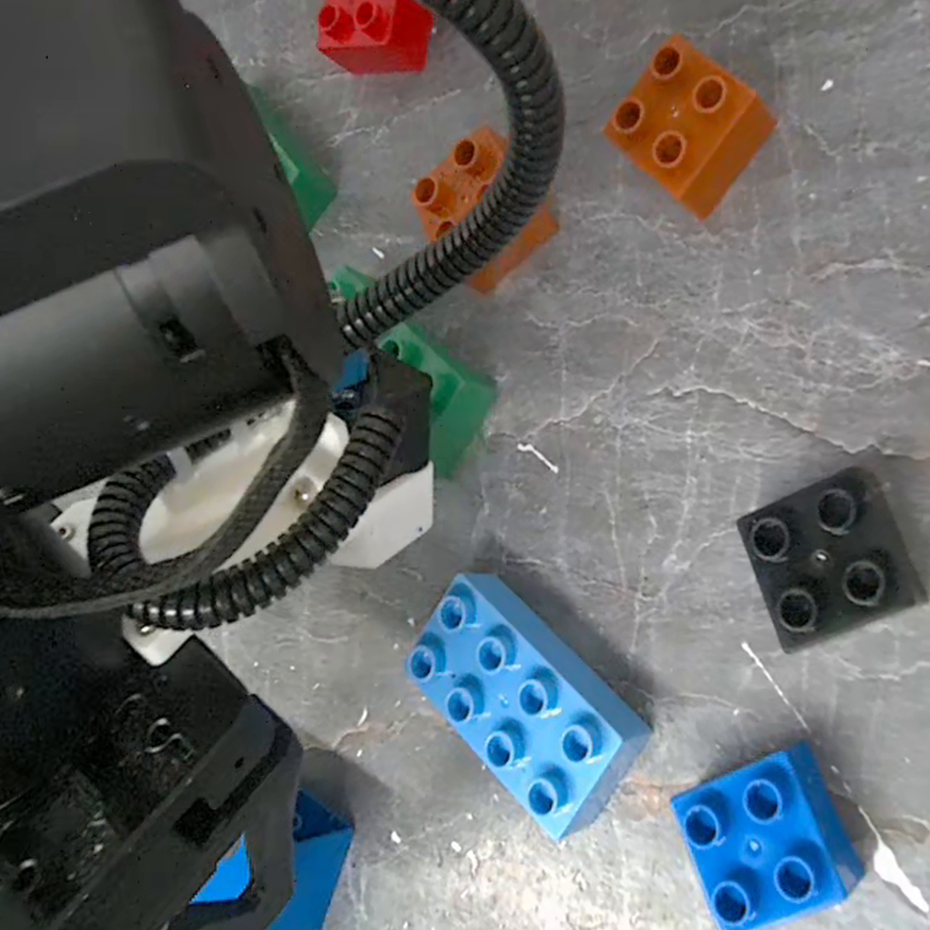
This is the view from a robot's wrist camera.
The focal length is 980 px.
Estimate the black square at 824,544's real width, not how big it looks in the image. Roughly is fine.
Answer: 0.03 m
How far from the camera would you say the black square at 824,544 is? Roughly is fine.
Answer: 0.22 m
